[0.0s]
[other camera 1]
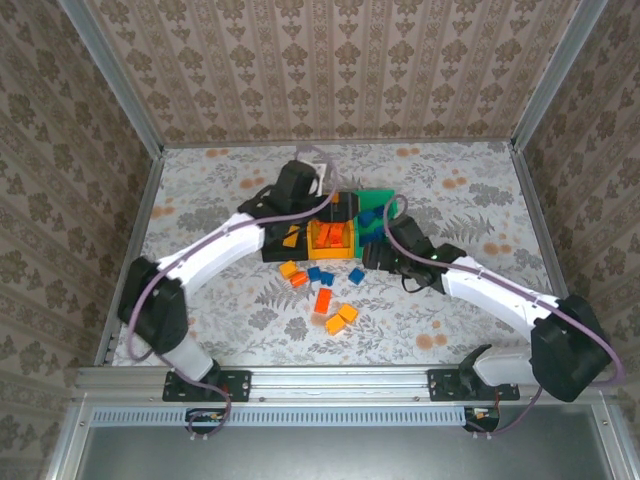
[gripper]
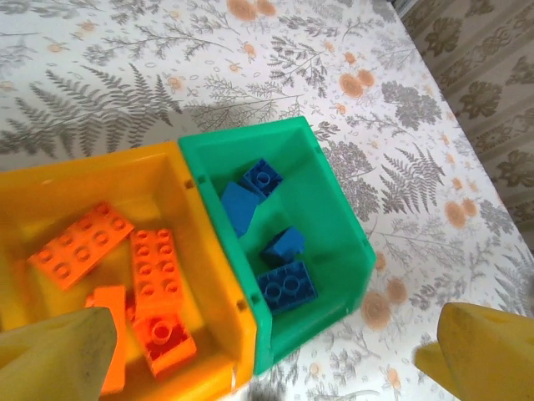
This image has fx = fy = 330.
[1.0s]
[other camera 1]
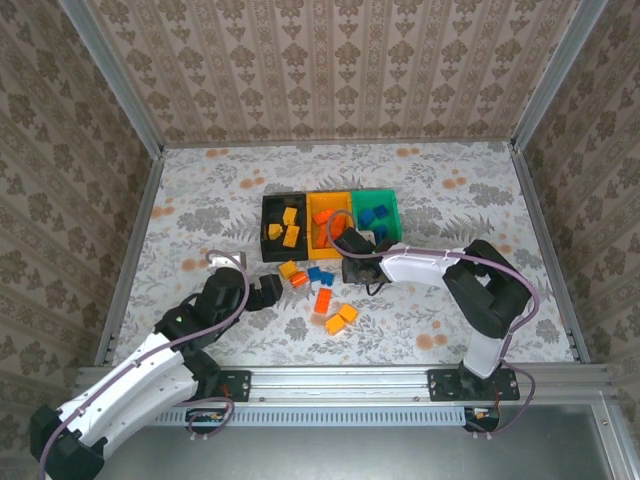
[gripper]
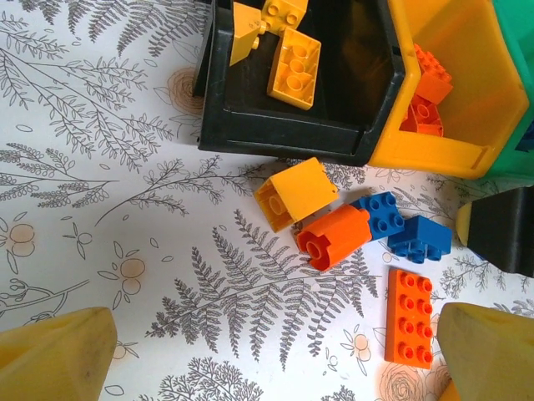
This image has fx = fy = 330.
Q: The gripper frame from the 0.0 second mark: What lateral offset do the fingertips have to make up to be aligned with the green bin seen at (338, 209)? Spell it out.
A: Right six centimetres.
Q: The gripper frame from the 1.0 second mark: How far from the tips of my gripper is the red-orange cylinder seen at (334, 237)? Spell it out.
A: Twelve centimetres.
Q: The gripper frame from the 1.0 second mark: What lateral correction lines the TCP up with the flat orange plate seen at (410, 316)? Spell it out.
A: Right ten centimetres.
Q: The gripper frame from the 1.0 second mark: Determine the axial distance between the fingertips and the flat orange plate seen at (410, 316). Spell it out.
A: Ten centimetres.
